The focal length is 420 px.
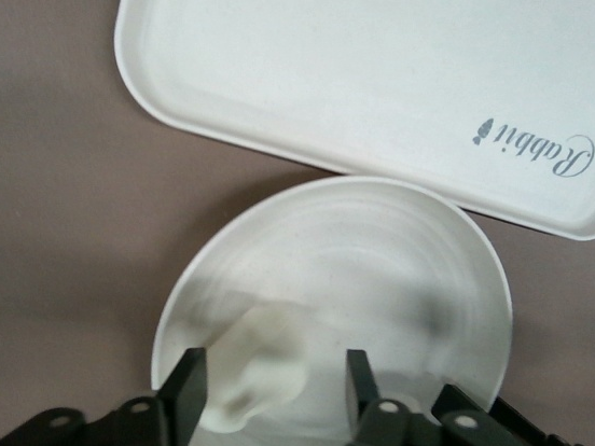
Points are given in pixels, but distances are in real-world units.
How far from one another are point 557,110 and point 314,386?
211mm

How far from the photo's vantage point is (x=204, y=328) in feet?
0.69

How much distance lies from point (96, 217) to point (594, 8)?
286mm

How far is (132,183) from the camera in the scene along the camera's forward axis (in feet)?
0.66

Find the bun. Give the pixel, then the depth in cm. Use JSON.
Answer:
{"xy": [260, 370], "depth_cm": 20.4}

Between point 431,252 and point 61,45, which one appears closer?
point 61,45

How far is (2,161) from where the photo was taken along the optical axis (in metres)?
0.19

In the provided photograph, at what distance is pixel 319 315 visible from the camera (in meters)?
0.23

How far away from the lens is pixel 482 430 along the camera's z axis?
0.334 feet

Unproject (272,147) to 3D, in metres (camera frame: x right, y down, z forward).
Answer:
(-0.012, -0.038, 0.208)

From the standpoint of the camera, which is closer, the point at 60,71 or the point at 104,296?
the point at 60,71

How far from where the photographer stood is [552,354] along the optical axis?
0.906 feet

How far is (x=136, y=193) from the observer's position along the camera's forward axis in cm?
20.1

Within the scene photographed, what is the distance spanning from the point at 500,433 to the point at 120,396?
0.19m

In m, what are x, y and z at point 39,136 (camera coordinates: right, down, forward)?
(-0.116, -0.039, 0.187)

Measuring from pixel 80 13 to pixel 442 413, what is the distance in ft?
0.85

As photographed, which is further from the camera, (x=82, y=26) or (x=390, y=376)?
(x=390, y=376)

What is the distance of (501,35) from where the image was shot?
221mm
